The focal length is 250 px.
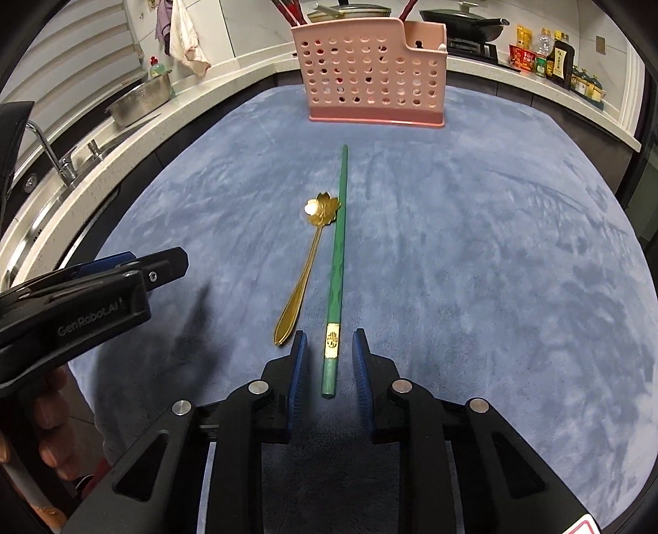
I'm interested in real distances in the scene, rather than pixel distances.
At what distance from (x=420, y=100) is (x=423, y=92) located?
0.013 meters

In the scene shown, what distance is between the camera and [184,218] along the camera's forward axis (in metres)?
0.229

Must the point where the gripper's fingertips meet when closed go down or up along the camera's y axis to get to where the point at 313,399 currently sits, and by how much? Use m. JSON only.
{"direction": "down", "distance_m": 0.028}

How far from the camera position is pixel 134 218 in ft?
0.854

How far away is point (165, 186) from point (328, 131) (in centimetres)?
23.7

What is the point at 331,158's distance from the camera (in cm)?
24.2

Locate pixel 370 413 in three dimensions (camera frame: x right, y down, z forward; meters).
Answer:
(0.013, 0.043, 0.071)

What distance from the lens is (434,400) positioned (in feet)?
0.227

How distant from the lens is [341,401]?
0.389ft

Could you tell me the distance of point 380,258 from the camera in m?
0.165

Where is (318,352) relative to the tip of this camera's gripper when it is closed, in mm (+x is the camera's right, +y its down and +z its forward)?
(-8, 6, 7)

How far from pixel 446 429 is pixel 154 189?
0.416 m

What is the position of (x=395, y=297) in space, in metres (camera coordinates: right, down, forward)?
(0.038, 0.013, 0.148)

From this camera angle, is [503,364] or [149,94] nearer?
[503,364]

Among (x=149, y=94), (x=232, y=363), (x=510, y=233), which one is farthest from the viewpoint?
(x=149, y=94)

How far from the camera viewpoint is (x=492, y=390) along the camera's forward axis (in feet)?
0.348

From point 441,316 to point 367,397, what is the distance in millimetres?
80

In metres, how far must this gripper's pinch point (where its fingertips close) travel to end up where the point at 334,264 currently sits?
0.055

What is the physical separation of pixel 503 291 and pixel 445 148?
18.0 centimetres

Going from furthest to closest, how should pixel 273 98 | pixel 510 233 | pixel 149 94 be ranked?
pixel 149 94 → pixel 273 98 → pixel 510 233

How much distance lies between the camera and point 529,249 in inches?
5.89

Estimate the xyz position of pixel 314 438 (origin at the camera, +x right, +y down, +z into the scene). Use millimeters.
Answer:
(-8, 82, 110)

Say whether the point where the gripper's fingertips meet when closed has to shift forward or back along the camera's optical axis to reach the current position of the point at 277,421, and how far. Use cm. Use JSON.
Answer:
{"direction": "back", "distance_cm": 6.3}

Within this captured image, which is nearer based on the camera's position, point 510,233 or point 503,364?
point 503,364

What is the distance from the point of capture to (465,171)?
20.8 centimetres

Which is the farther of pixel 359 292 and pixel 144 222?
pixel 144 222

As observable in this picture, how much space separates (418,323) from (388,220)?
0.083 meters
